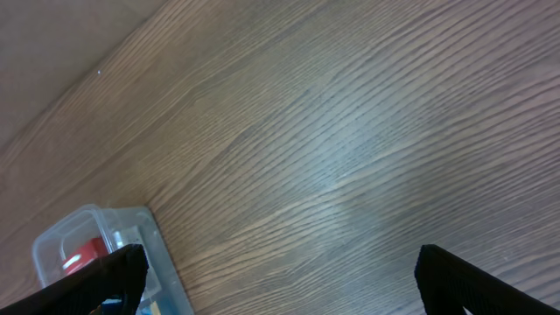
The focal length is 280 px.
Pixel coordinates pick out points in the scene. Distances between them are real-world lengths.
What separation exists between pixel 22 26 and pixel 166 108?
208mm

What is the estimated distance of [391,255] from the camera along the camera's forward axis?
0.336 meters

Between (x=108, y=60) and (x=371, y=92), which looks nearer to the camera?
(x=371, y=92)

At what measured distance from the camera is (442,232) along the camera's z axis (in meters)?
0.320

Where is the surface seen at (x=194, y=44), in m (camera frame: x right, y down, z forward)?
(-0.127, -0.172, 0.433)

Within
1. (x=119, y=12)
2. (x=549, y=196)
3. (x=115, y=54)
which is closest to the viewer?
(x=549, y=196)

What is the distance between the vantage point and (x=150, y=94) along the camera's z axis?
45.7 cm

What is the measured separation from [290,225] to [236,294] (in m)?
0.130

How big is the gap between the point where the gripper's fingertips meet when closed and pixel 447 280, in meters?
0.050

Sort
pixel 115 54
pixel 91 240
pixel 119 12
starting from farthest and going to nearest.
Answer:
pixel 115 54 → pixel 119 12 → pixel 91 240

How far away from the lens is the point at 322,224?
1.193 feet

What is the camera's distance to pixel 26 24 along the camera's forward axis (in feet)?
1.245

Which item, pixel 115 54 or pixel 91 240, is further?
pixel 115 54

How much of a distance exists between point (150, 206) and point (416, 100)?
0.412 metres

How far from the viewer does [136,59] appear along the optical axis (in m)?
0.468

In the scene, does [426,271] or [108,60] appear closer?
[426,271]

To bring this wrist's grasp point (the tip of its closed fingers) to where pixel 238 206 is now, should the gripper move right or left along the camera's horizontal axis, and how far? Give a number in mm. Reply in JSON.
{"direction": "left", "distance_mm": 55}

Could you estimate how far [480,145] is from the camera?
31.0 cm

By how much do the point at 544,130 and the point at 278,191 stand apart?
0.985 feet

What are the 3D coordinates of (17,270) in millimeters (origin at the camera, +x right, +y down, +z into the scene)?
(-506, 222, 547)

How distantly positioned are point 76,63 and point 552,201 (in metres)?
0.680

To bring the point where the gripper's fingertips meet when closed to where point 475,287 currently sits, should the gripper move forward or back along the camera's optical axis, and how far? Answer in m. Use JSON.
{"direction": "back", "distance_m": 0.029}

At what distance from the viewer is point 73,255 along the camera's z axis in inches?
15.91

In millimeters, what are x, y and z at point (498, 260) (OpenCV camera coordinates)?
(238, 112, 302)

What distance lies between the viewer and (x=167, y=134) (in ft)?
1.458

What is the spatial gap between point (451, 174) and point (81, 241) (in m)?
0.501

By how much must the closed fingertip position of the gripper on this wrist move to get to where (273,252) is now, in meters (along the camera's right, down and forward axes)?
(-0.005, 0.095, 0.288)
